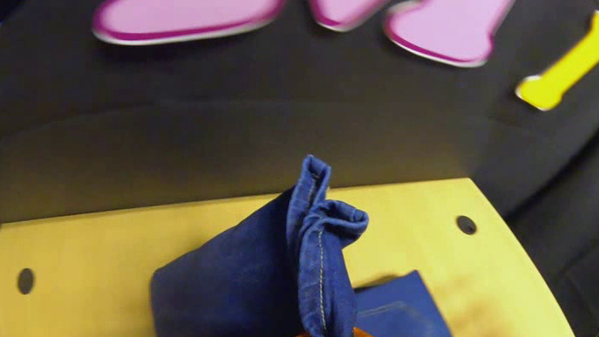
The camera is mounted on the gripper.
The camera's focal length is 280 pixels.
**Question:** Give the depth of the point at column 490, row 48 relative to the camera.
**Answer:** 23.0 cm.

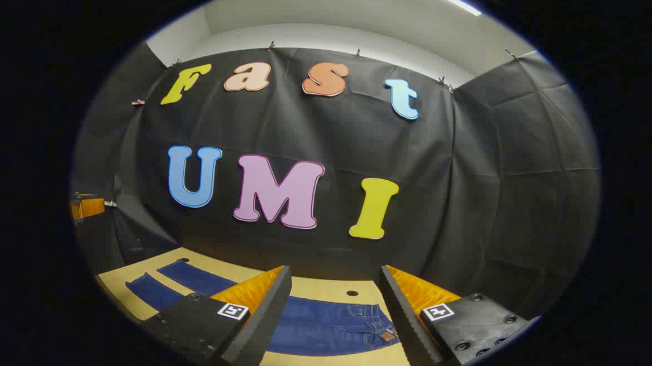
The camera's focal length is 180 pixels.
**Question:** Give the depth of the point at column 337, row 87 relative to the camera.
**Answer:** 76.1 cm.

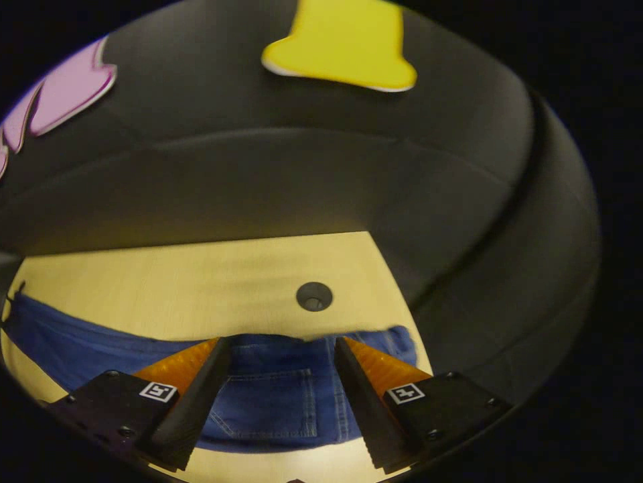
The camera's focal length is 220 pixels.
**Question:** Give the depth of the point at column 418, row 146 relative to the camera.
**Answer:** 26.9 cm.

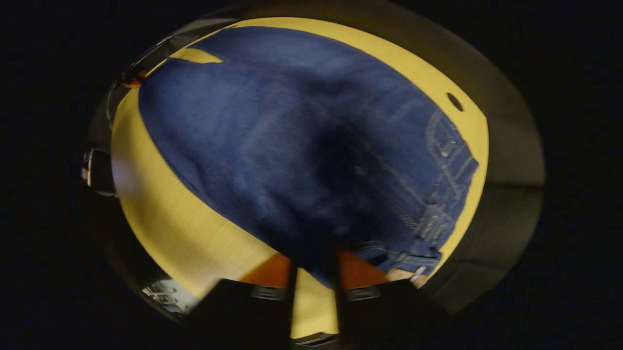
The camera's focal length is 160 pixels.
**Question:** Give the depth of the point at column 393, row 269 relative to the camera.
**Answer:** 11.7 cm.

